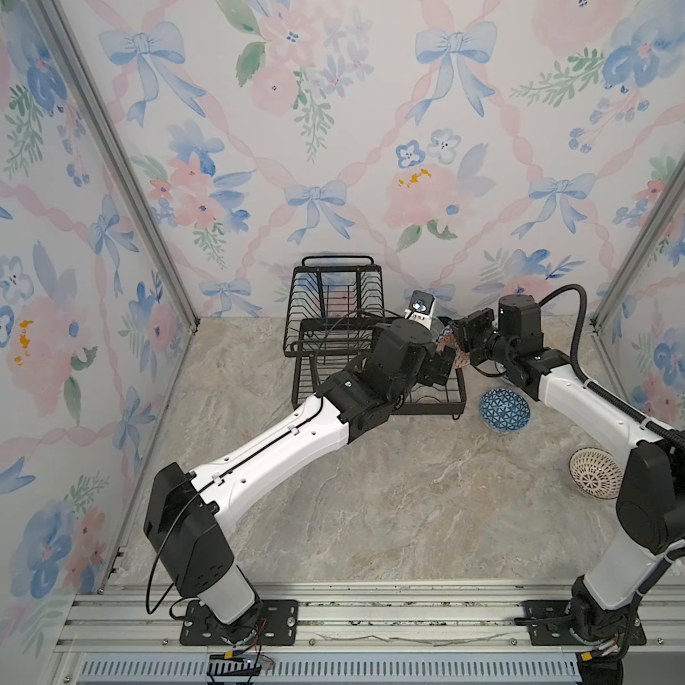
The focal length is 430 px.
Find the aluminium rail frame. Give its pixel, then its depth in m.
(350, 633), 0.753 m
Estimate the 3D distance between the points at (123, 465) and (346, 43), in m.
0.955
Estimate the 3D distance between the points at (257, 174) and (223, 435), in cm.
59.5
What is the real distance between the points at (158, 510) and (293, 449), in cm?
15.0
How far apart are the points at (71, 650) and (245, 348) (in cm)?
70.7
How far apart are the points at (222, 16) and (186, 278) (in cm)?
60.6
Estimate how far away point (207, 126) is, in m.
0.855
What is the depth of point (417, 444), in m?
0.983
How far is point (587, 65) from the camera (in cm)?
78.0
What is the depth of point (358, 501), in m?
0.901
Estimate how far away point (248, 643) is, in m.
0.734
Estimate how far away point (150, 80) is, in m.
0.793
